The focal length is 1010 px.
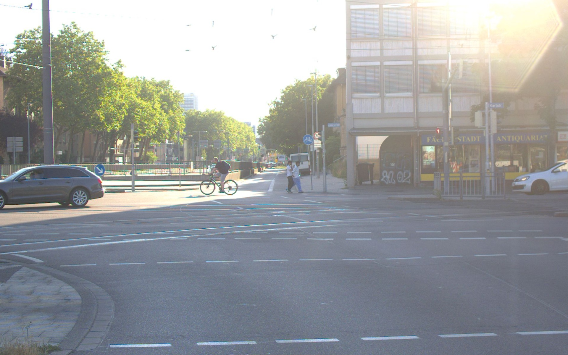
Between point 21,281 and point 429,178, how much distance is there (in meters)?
43.9

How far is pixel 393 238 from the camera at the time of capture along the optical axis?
1944 cm

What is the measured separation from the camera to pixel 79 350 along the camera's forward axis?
798cm

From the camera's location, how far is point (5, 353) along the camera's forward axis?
7.54 meters

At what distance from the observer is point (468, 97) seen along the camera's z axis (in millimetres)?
54787

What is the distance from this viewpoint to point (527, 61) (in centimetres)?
5430

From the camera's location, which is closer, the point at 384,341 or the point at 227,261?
the point at 384,341

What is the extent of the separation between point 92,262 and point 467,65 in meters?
42.2

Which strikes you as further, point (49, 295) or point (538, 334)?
point (49, 295)

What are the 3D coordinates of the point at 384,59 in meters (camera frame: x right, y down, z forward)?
(5.56, -6.16, 55.18)

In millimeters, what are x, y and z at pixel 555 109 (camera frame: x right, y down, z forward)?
(13631, -3199, 50552)

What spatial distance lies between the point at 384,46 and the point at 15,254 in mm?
40866

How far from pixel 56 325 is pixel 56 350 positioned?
1459mm

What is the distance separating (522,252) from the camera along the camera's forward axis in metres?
16.3

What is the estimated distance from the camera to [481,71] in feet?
175

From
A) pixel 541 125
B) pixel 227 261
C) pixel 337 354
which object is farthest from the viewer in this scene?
pixel 541 125

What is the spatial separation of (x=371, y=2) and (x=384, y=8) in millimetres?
832

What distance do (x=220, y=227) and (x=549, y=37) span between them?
1203 inches

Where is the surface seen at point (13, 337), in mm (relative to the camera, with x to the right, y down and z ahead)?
(-2264, 1370, 8542)

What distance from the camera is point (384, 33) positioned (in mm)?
55154

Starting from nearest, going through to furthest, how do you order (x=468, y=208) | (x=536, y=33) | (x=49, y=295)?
(x=49, y=295) → (x=468, y=208) → (x=536, y=33)

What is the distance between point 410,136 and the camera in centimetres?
5960
